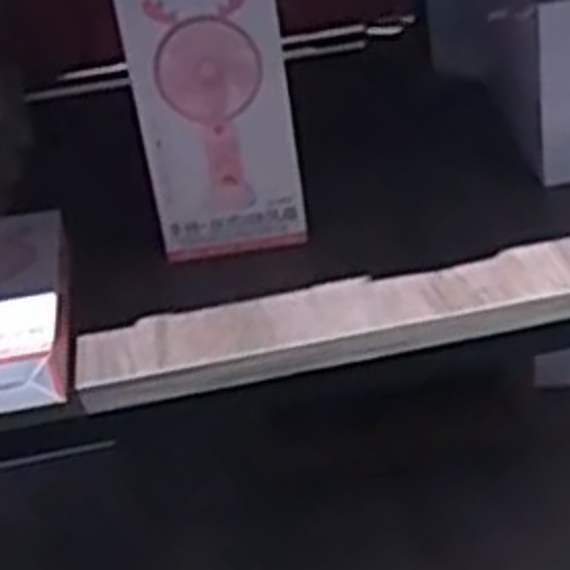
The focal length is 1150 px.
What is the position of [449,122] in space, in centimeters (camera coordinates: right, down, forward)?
(19.1, -18.7, 134.5)

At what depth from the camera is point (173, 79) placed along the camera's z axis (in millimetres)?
933

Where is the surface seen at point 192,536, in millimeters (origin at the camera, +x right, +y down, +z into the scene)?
(-109, 298, 1358)

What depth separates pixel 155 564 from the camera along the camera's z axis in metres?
1.353

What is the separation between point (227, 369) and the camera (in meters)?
0.844

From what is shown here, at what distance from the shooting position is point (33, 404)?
0.804 m

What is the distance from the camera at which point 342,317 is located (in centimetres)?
85.7

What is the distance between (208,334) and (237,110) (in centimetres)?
19.1

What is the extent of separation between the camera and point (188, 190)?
979mm

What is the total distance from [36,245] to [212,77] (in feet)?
0.665

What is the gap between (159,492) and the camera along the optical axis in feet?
4.384

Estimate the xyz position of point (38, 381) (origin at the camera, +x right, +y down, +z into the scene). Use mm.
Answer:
(-167, 67, 794)

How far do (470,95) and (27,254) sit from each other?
60.5 cm

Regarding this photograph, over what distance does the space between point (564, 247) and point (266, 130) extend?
10.15 inches

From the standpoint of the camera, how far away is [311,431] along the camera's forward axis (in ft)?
4.396

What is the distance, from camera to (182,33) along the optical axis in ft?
2.980

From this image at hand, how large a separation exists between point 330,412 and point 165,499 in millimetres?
217
